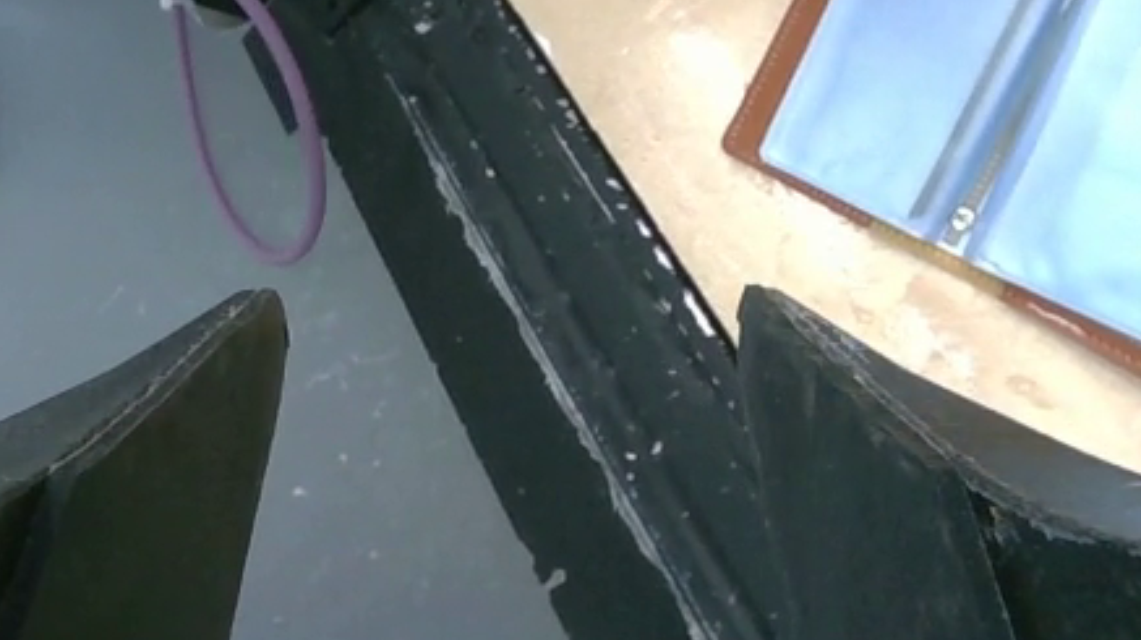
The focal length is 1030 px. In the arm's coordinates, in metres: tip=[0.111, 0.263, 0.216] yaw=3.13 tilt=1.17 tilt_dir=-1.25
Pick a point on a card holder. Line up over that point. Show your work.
Card holder: at (1053, 105)
Spot straight below the gripper: (928, 342)
Offset right in the picture ≈ 0.043 m
Offset up in the picture ≈ 0.063 m
Picture right, in the arm's axes = (cos(yaw), sin(yaw)) = (cos(3.13), sin(3.13)) = (-1.000, 0.012)
Picture up, in the arm's axes = (-sin(yaw), cos(yaw)) = (-0.012, -1.000)
Move = offset right · picture right + offset up · picture up = 0.043 · (-1.000, 0.012) + 0.063 · (-0.012, -1.000) = (-0.044, -0.062) m
New position = tip + move = (0.111, 0.263) + (-0.044, -0.062) = (0.067, 0.201) m
Length of the move = √((-0.044)² + (-0.062)²) = 0.076 m
Already lined up (within 0.02 m)? 0.076 ≥ 0.02, so no
